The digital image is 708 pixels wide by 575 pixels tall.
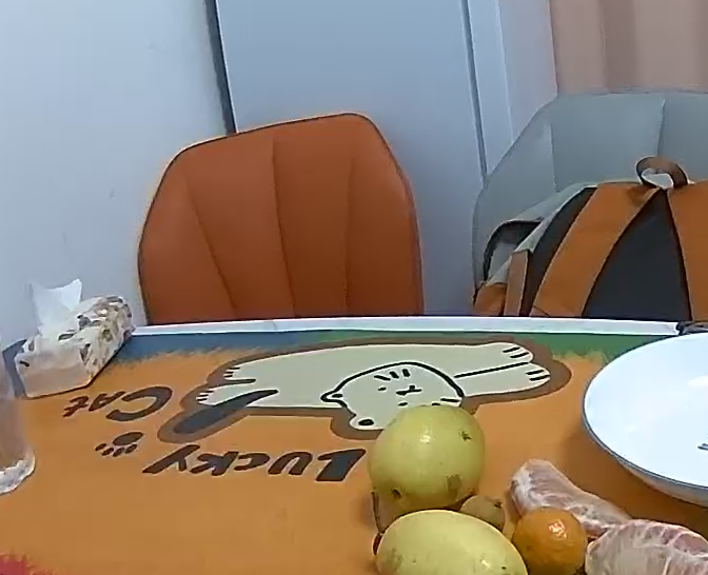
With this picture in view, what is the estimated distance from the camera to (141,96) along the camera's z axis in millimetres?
1320

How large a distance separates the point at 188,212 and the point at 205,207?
0.033 m

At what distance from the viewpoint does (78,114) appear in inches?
46.94

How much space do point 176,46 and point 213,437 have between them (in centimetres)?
98.1

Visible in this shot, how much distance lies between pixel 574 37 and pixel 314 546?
1.456 metres

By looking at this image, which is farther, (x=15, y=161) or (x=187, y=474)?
(x=15, y=161)

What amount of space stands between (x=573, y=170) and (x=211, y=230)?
0.626m

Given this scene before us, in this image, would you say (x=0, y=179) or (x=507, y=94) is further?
(x=507, y=94)

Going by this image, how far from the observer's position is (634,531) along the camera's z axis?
36.9cm

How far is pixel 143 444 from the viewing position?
64.5 cm

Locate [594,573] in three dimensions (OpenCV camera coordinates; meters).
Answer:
(0.120, 0.146, 0.369)

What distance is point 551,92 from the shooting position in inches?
62.46

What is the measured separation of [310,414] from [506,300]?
1.309 feet

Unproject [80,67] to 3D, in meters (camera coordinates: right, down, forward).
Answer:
(-0.455, -0.361, 1.188)

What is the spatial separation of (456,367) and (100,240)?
0.785 metres

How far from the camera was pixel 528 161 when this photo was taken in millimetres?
1085

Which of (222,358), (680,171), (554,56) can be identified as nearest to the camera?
(222,358)

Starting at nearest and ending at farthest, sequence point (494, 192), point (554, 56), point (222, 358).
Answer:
point (222, 358)
point (494, 192)
point (554, 56)

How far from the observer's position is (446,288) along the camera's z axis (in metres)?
1.400

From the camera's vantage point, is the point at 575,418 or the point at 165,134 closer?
the point at 575,418

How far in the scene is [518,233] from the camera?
103.6cm

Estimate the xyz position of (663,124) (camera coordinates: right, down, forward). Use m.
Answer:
(0.415, -0.239, 1.021)

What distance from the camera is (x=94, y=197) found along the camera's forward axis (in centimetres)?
122.8
